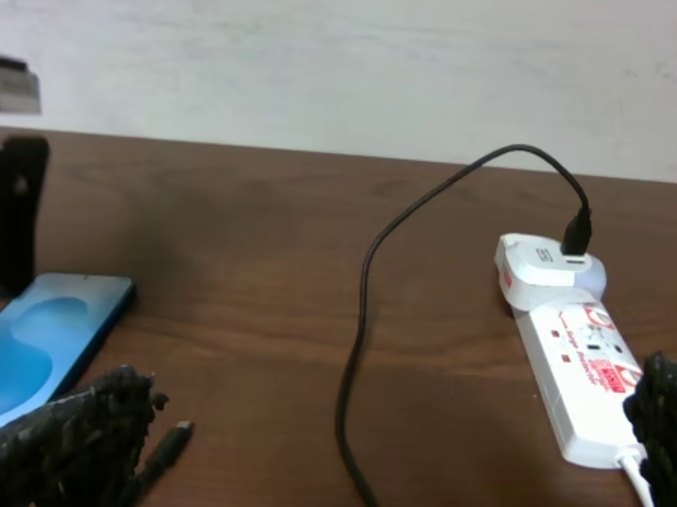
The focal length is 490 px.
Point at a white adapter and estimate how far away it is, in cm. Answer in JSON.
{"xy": [551, 282], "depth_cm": 34.3}
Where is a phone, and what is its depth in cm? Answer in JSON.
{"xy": [21, 361], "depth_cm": 28.7}
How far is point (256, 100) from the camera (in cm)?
57.1
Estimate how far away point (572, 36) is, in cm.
52.7
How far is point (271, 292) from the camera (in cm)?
37.2
